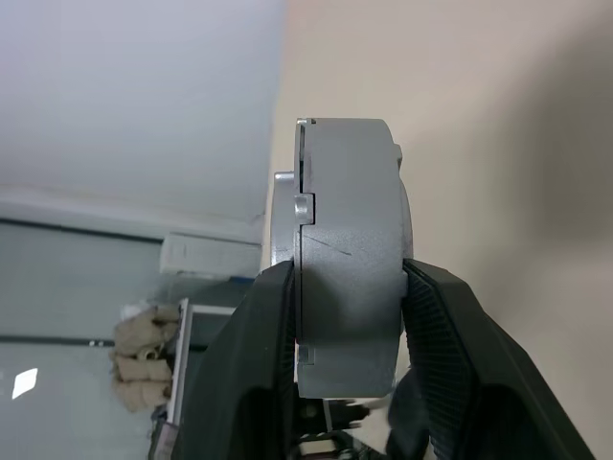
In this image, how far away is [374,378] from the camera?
0.313ft

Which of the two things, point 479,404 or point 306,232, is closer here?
point 479,404

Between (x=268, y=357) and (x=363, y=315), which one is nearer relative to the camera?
(x=268, y=357)

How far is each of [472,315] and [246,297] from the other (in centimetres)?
4.3

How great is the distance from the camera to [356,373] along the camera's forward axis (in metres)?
0.10

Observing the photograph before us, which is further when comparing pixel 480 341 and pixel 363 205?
pixel 363 205

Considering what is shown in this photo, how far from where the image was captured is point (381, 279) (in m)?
0.09

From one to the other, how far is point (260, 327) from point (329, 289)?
2.5 cm

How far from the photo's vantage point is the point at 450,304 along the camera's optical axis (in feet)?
0.23

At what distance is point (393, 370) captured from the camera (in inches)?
3.73

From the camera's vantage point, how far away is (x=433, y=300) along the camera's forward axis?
2.90 inches

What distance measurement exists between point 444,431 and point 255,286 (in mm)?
45

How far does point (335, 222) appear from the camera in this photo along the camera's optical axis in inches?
3.53

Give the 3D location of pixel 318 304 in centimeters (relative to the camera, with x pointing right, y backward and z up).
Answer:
(0.4, -8.9, -1.7)

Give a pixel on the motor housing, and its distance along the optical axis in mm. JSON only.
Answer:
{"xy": [347, 255], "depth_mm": 88}

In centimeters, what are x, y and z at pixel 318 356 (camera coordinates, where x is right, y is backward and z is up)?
(0.4, -9.3, -3.0)

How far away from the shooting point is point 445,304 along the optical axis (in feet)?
0.23

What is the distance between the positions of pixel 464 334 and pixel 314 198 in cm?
4.5
